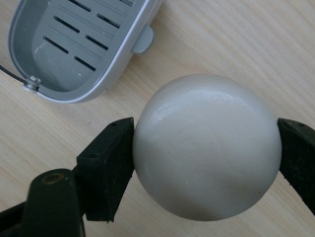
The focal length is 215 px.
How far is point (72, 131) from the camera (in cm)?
18.5
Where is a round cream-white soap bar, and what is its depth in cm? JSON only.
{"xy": [207, 145], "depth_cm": 7.6}
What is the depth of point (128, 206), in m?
0.194
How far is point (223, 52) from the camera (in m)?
0.180
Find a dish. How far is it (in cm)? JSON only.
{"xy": [78, 46], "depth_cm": 14.8}
